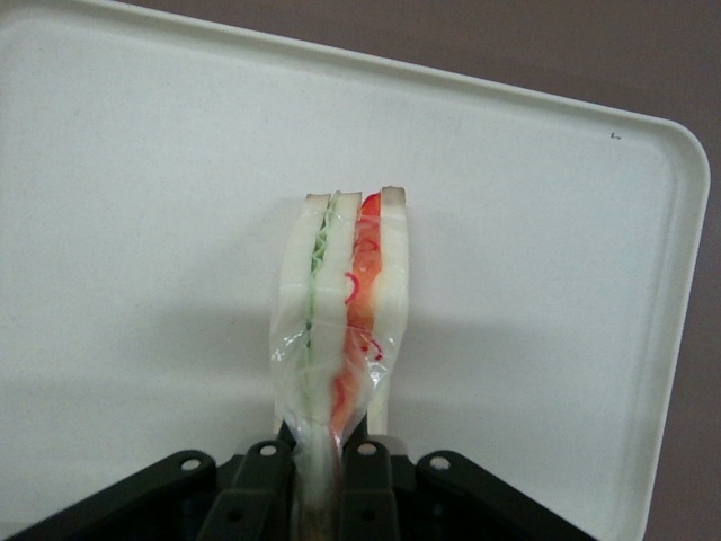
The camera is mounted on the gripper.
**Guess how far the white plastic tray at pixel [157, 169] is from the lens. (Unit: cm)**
20.9 cm

